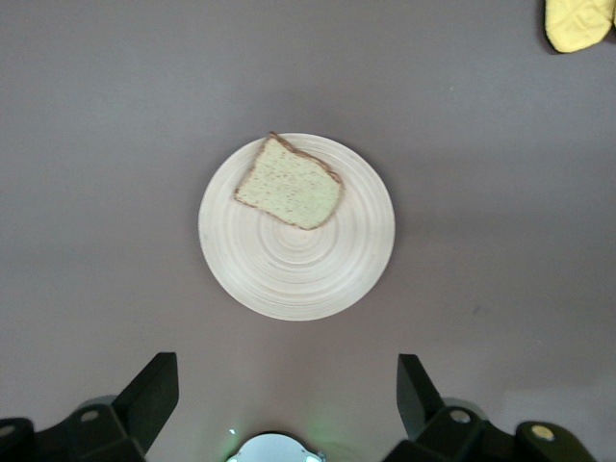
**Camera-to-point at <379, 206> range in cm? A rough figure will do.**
57

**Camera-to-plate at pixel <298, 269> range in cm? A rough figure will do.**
62

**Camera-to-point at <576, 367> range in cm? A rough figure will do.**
70

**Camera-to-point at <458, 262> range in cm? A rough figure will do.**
64

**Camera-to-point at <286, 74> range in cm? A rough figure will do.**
56

